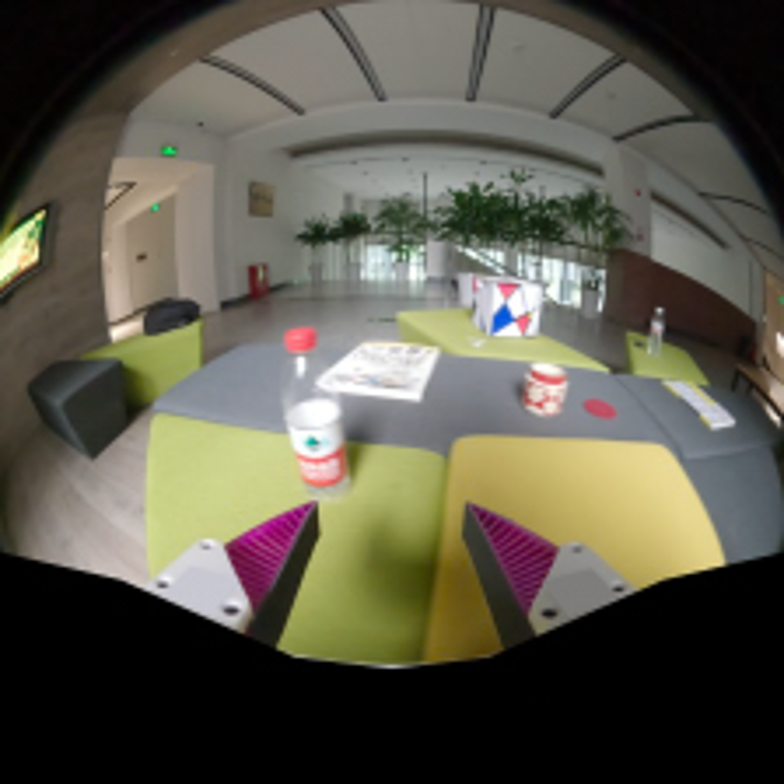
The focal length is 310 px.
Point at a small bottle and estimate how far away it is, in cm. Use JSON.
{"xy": [313, 418], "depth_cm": 33.1}
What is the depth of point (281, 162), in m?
4.583
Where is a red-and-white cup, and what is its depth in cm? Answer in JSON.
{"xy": [544, 386], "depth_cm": 56.0}
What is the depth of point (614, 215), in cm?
271.4
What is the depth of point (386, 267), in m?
6.764
